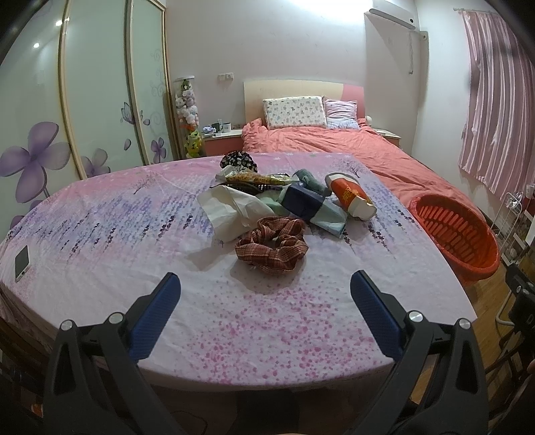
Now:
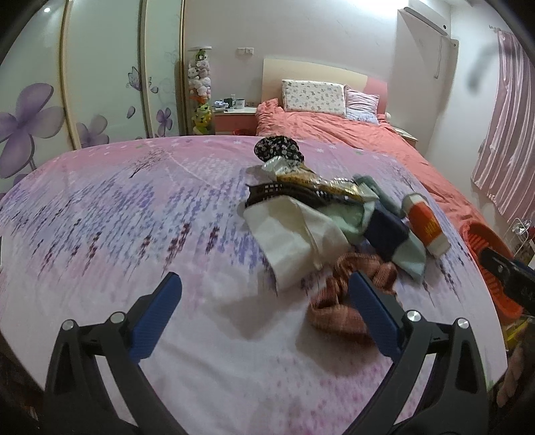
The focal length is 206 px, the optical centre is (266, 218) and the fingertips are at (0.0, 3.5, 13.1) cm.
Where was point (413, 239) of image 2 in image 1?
[329, 205]
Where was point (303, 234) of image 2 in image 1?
[232, 205]
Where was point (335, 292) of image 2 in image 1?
[251, 236]
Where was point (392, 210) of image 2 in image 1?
[317, 189]
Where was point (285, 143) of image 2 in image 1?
[239, 156]
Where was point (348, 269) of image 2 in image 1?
[265, 225]
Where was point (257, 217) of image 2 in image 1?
[204, 199]
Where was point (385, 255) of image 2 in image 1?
[305, 219]
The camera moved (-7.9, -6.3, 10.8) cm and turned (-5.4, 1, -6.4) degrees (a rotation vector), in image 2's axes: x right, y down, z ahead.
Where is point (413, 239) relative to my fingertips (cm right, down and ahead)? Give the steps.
Match in image 1: (329, 205)
Lens distortion: too large to triangulate
Estimated depth ≈ 19.3 cm
Right of the camera ≈ 16.9 cm
Down from the camera ≈ 2.4 cm
Offset = (right, down, depth) − fingertips = (16.9, 2.4, 19.3) − (0.0, 3.5, 13.1) = (16.9, -1.1, 6.2) cm
If I closed now, would that point be between the fingertips? no
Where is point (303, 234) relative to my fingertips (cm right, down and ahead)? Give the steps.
Match in image 1: (232, 205)
Lens distortion: small
With the camera's turn undone = (232, 205) rotated by (5.4, -1, 6.4) degrees = (231, 181)
Shift in x = 231 − 303 = -72 px
Pixels from centre = 231 − 266 = -35 px
Depth = (focal length × move right − pixels from centre × move ahead) / shift = (206 × (-7.9) − (-35) × 10.8) / (-72) = (-1627.4 − (-378)) / (-72) = -1249.4 / (-72) = 17.4 cm
Right of the camera = (x − centre x) × depth / focal length = (303 − 266) × 17.4 / 206 = 3.1 cm
Down from the camera = (y − centre y) × depth / focal length = (234 − 218) × 17.4 / 206 = 1.4 cm
Offset = (right, down, depth) − fingertips = (3.1, 1.4, 17.4) − (0.0, 3.5, 13.1) = (3.1, -2.1, 4.3) cm
If I closed now, would that point be between the fingertips? no
